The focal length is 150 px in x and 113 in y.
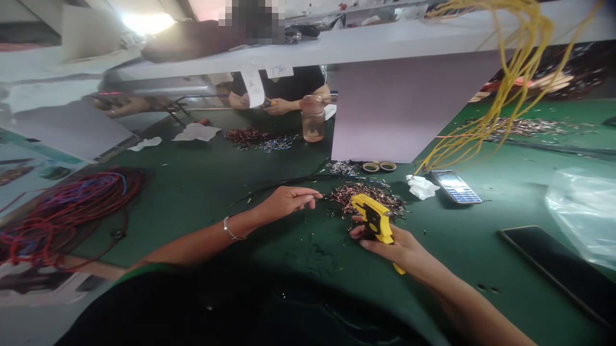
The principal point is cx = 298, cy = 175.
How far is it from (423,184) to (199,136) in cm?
86.0

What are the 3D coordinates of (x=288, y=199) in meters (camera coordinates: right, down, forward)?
(-0.019, 0.058, 0.276)

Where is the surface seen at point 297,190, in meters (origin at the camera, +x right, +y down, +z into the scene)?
(-0.002, 0.039, 0.294)

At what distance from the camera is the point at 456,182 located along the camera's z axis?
386 millimetres

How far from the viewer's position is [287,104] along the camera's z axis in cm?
69.2

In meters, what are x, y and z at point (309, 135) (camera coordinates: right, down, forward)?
(0.039, -0.189, 0.550)

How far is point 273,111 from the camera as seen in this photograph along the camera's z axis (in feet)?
2.327

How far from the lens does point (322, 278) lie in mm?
289

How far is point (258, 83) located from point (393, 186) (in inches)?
16.77

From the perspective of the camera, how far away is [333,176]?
0.454m

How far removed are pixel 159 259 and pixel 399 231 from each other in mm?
396

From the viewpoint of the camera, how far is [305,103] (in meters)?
0.450

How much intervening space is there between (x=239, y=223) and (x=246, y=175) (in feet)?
0.892

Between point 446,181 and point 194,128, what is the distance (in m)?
0.977

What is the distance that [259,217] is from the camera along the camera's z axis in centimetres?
26.9

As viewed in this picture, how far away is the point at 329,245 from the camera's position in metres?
0.331

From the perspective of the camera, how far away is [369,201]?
229 mm

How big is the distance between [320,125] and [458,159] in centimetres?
40.1
